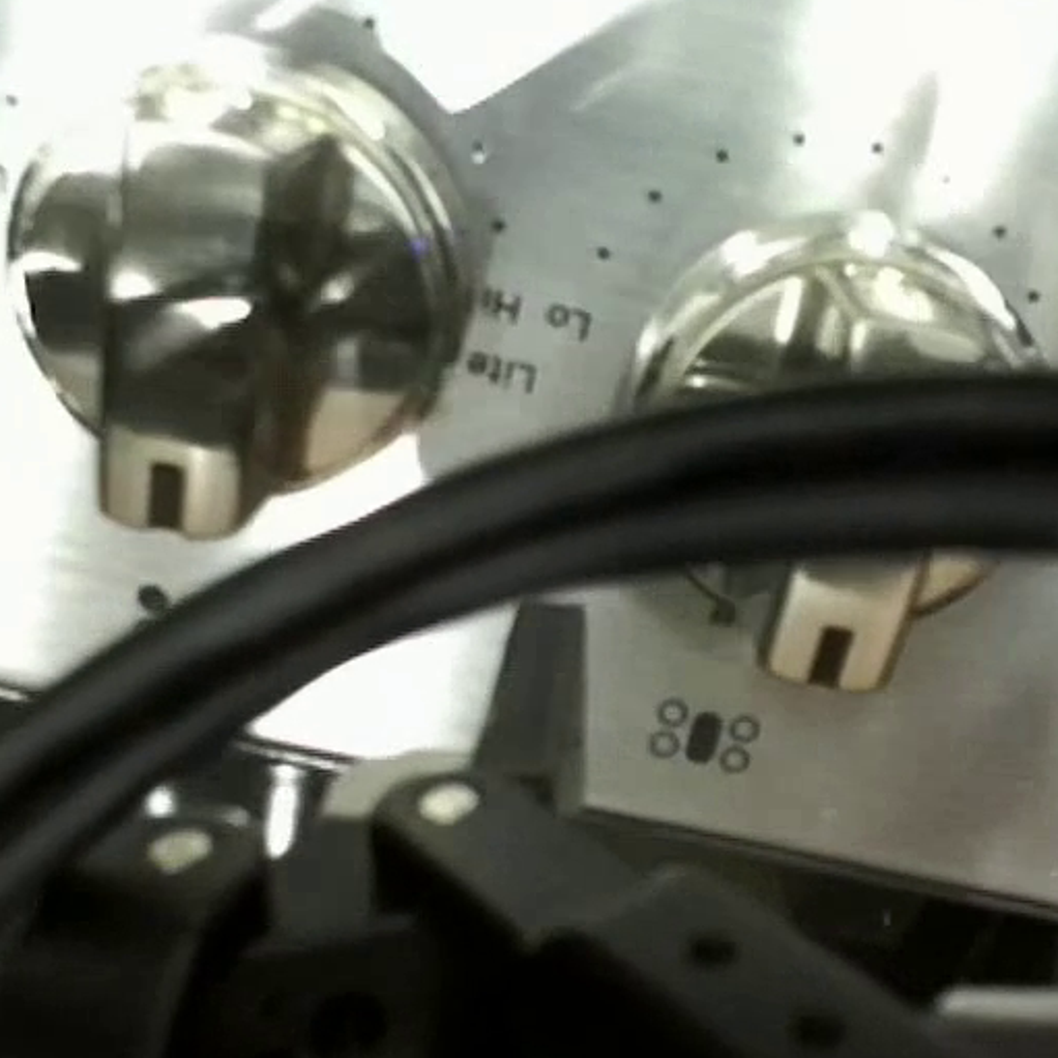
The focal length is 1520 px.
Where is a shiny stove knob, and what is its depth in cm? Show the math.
Position in the image: (245, 266)
Edges: (42, 367), (456, 182)
Size in pixels = sqrt((456 - 42)^2 + (367 - 182)^2) = 453 px
Physical size: about 5.0 cm
Distance from the camera = focal length * physical size / size in pixels = 1520 * 5.0 / 453 = 16.8 cm
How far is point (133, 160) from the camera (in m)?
0.153
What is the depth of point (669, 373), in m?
0.179
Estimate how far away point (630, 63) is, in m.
0.177
